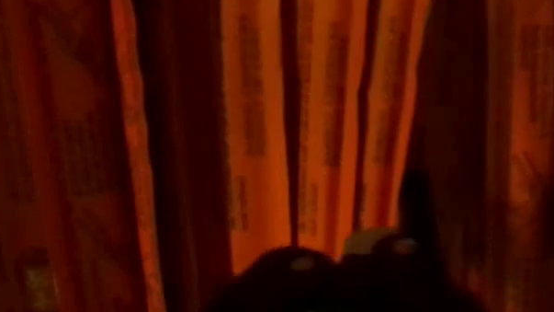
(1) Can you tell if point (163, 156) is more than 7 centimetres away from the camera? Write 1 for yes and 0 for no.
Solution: 1
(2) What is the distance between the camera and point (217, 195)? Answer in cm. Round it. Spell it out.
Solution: Sixteen centimetres
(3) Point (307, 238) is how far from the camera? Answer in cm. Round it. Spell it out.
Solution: Fifteen centimetres
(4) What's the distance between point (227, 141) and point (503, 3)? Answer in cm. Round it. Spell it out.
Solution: Seven centimetres
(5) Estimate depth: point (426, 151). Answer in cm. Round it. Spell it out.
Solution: Fifteen centimetres
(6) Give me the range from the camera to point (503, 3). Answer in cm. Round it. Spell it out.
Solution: Thirteen centimetres
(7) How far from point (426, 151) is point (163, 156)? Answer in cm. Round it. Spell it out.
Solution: Six centimetres
